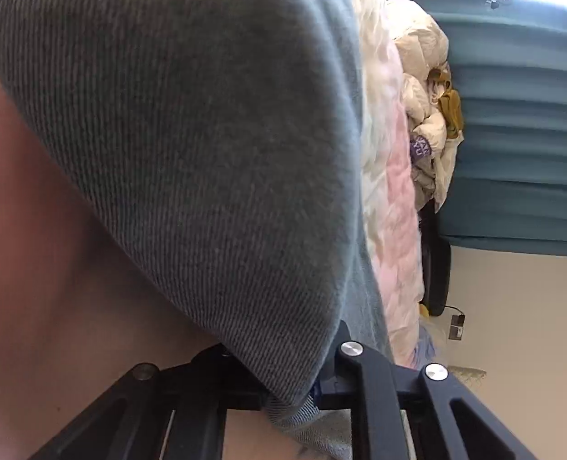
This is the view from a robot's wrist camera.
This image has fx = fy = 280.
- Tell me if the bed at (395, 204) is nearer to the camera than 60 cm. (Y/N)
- Y
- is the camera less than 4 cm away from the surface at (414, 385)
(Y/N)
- N
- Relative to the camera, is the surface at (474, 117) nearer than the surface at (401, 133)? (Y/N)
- N
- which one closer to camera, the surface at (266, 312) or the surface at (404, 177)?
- The surface at (266, 312)
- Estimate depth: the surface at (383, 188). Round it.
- 30 cm
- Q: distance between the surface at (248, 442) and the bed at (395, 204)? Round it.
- 32 cm
